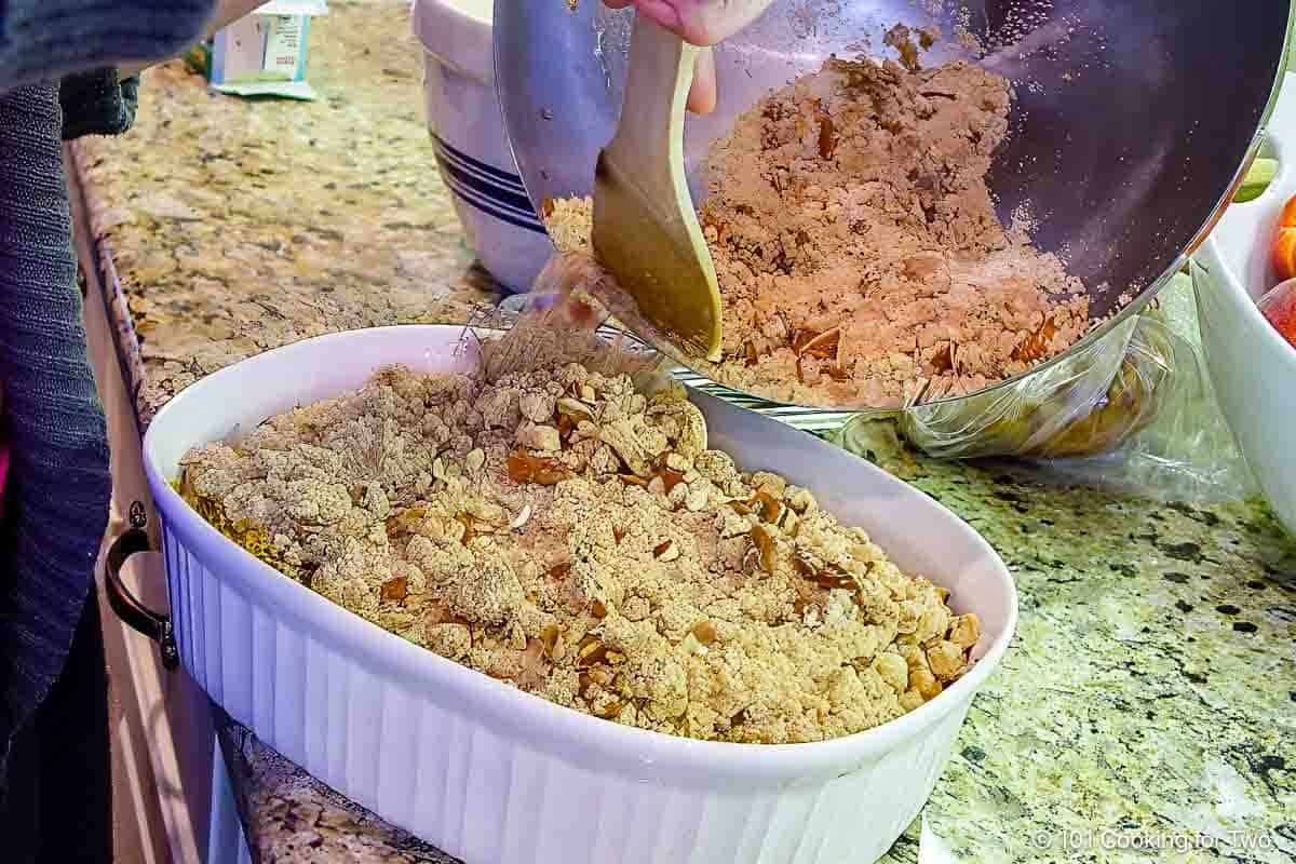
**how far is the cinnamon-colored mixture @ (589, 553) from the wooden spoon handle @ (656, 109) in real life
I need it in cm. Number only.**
15.8

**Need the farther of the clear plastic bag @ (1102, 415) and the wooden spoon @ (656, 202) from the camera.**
clear plastic bag

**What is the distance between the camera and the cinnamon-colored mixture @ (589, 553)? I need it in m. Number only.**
0.688

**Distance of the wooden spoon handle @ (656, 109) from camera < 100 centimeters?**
yes

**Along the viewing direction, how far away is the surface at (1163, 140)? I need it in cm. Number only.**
68.5

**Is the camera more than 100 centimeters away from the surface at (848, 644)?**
no

